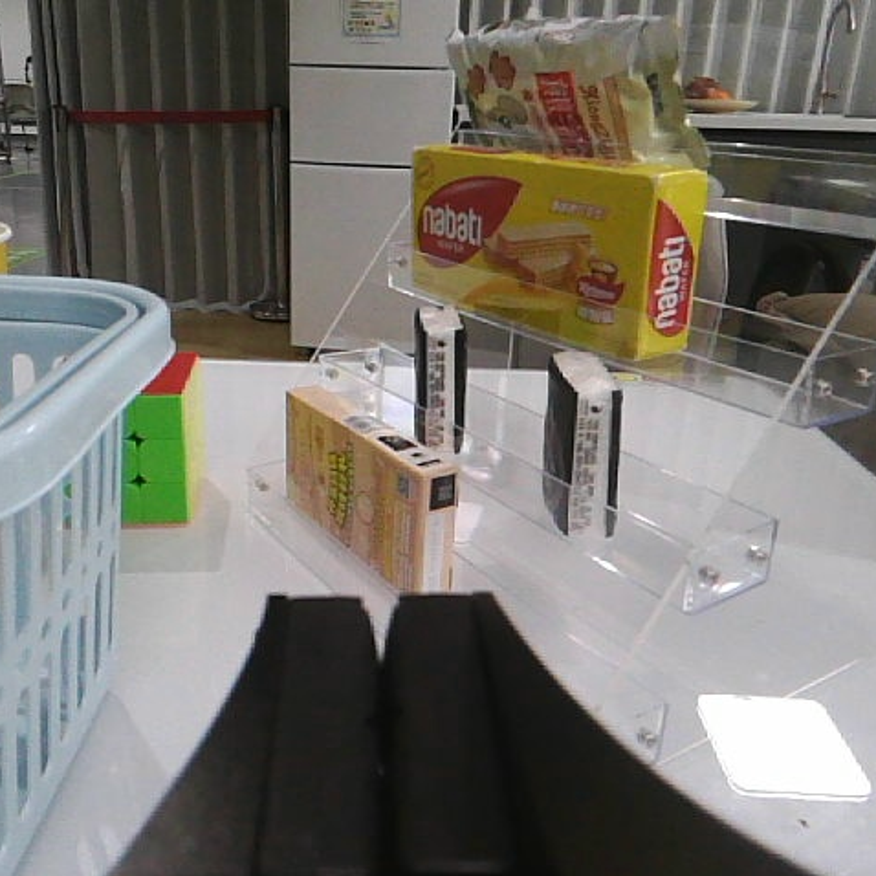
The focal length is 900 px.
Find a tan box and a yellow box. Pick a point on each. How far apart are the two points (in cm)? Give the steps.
Tan box: pixel (376, 486), depth: about 50.1 cm
Yellow box: pixel (572, 248), depth: about 47.1 cm
Gap across the image: about 16.2 cm
Depth gap = 50.1 - 47.1 = 3.0 cm
Distance = sqrt(gap across the image^2 + depth gap^2) = sqrt(16.2^2 + 3.0^2) = 16.5 cm
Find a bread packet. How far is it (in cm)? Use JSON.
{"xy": [572, 87], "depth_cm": 49.7}
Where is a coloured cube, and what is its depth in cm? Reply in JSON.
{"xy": [164, 416], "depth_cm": 55.7}
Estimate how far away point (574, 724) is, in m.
0.085
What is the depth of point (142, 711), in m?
0.417
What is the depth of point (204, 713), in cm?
41.7
